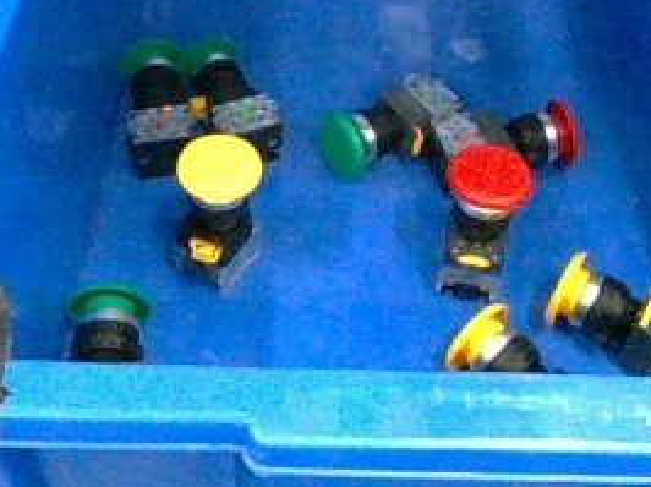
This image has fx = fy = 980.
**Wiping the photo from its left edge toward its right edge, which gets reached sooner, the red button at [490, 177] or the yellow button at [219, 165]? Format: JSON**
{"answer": "the yellow button"}

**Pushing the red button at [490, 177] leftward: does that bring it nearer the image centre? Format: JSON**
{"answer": "yes"}

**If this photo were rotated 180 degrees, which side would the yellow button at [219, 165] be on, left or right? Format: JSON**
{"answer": "right"}

